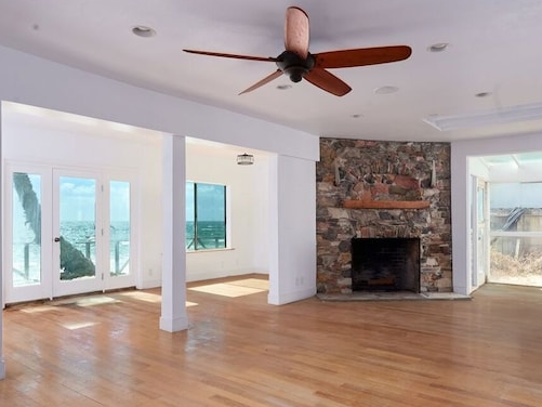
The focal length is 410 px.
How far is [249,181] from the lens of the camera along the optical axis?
9.80m

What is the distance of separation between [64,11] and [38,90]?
3.46 ft

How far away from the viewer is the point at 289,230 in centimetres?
641

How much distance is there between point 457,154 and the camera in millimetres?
7129

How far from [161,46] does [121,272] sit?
5.18m

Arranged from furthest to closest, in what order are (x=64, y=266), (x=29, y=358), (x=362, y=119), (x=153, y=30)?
(x=64, y=266) > (x=362, y=119) > (x=29, y=358) > (x=153, y=30)

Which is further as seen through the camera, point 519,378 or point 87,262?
point 87,262

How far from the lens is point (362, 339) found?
4.38 m

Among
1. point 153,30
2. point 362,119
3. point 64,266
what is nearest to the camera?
point 153,30

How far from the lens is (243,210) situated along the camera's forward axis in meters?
9.68

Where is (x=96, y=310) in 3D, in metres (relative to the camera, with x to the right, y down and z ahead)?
(-2.48, 1.52, 5.91)

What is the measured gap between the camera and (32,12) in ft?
9.28

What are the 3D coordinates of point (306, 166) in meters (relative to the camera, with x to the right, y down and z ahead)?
(0.59, -0.61, 6.76)

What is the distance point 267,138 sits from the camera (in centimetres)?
590

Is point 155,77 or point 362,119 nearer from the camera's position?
point 155,77

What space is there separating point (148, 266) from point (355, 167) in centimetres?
422

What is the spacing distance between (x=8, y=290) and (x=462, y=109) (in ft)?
22.2

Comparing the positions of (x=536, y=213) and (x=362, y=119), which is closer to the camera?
(x=362, y=119)

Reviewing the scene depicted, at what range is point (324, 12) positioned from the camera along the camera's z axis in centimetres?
272

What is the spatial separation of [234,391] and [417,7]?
298 cm

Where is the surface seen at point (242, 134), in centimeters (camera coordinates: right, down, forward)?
(-37, -91, 550)

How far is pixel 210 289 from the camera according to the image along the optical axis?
7.58m

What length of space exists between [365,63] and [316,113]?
2691mm
